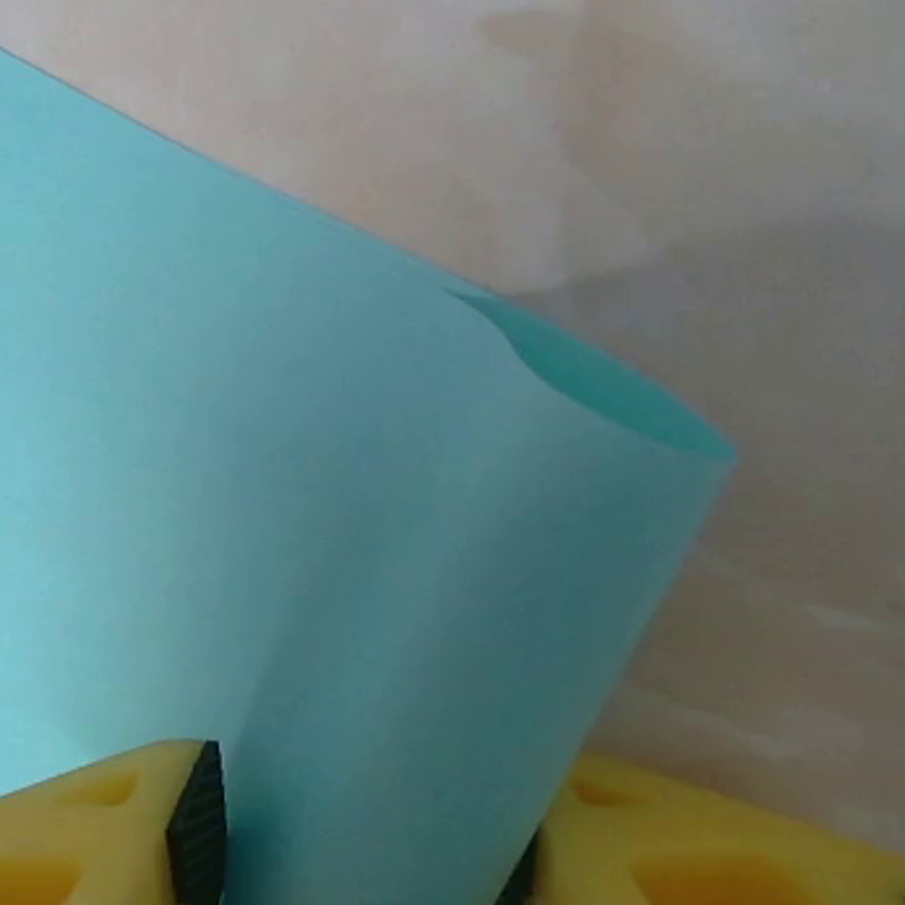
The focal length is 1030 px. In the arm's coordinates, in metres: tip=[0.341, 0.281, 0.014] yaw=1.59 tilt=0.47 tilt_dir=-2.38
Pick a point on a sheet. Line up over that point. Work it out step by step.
Sheet: at (165, 496)
Where the gripper would land: (356, 789)
Offset right in the picture: about -0.021 m
Offset up in the picture: about 0.025 m
Picture right, in the arm's axes = (cos(yaw), sin(yaw)) = (cos(1.59), sin(1.59)) = (-0.019, 1.000)
Picture up, in the arm's axes = (-sin(yaw), cos(yaw)) = (-1.000, -0.019)
Move = offset right * picture right + offset up * picture up = -0.021 * (-0.019, 1.000) + 0.025 * (-1.000, -0.019) = (-0.025, -0.021) m
Goal = tip + move = (0.341, 0.281) + (-0.025, -0.021) = (0.316, 0.260) m
Length of the move = sqrt((-0.025)^2 + (-0.021)^2) = 0.033 m
Lined up already (within 0.02 m)? 0.033 >= 0.02, so no
